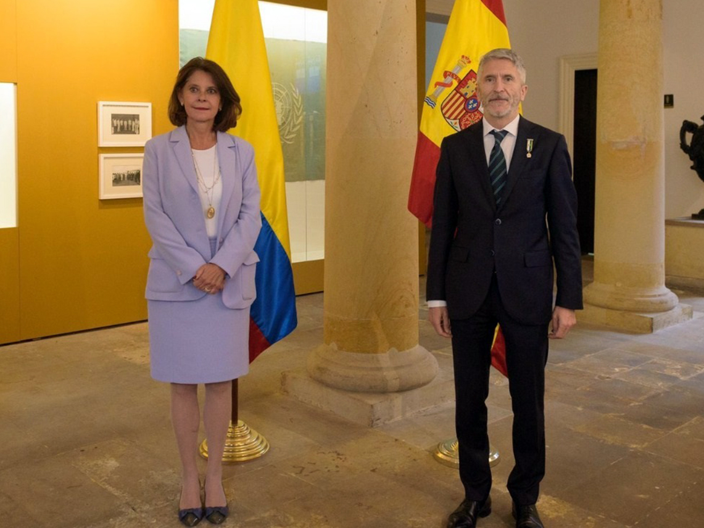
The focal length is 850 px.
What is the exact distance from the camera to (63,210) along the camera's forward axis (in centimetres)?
664

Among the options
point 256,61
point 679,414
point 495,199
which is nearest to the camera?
point 495,199

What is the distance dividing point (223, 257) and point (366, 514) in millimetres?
1176

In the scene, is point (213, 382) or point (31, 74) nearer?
point (213, 382)

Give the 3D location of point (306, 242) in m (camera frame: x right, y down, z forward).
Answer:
(-0.46, -0.22, 8.49)

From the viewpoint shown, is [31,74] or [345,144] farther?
[31,74]

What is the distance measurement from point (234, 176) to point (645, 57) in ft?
16.2

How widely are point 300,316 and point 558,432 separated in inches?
139

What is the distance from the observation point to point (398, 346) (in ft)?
15.4

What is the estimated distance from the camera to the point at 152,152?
3188 mm

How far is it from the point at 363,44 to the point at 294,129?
153 inches

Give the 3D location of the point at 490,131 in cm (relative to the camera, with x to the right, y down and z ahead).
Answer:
(50, -48, 307)

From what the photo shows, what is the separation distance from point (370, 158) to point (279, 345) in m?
2.37

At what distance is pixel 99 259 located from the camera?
6877mm

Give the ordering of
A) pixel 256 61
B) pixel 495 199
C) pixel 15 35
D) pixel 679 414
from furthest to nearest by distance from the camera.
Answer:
pixel 15 35
pixel 679 414
pixel 256 61
pixel 495 199

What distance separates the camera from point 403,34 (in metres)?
4.55

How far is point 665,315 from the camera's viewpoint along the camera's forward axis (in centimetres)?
702

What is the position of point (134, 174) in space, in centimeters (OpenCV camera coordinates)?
(-180, -75, 706)

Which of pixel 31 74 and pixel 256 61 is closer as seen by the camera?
pixel 256 61

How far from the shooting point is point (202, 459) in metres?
4.00

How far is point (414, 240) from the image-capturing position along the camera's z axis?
4.68 m

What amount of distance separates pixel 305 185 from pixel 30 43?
298 cm

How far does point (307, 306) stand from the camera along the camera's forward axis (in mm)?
7943
